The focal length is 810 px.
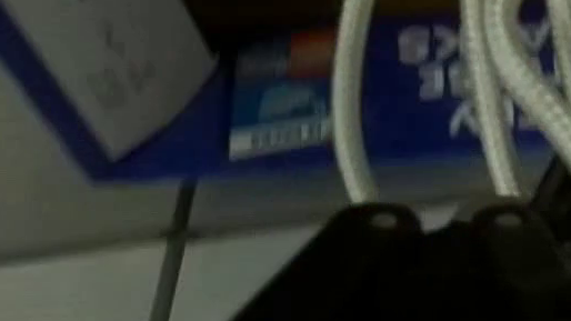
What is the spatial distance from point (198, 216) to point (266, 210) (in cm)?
3.0

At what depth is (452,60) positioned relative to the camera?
0.323 meters

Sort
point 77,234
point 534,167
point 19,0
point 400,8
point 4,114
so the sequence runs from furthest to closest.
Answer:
1. point 4,114
2. point 77,234
3. point 400,8
4. point 534,167
5. point 19,0

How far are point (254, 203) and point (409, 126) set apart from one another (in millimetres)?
82

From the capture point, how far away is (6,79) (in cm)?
47.7

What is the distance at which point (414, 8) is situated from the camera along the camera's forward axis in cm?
34.6

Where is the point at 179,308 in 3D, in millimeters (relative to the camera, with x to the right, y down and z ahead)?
(-39, 56, 337)

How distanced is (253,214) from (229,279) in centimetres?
3.0

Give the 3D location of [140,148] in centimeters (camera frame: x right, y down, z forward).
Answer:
(-5.4, -0.6, 33.4)

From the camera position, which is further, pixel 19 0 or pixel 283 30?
pixel 283 30

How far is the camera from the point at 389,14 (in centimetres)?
35.0

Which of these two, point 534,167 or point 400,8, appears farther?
point 400,8

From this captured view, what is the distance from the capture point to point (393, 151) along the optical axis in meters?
0.303

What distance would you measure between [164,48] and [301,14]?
0.059 metres

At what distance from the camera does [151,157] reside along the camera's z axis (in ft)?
1.084

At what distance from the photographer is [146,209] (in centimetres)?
37.7

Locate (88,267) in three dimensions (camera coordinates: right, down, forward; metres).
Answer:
(-0.078, 0.043, 0.367)

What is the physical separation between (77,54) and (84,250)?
104mm

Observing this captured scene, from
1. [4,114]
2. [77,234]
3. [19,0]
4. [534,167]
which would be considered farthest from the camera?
[4,114]

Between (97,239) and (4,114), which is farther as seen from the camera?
(4,114)

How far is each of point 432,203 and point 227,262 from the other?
85mm

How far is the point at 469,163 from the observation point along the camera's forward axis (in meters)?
0.327

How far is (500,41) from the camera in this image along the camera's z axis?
14.7cm
